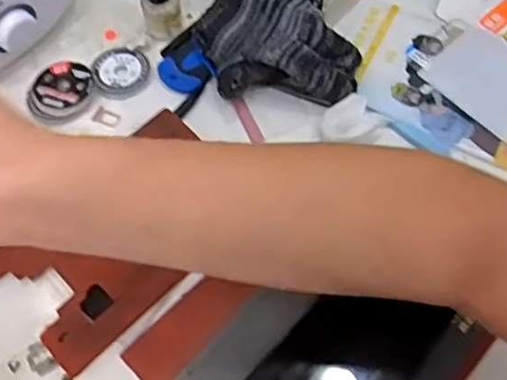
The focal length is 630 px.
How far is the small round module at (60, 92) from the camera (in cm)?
51.0
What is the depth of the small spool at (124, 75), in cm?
52.6
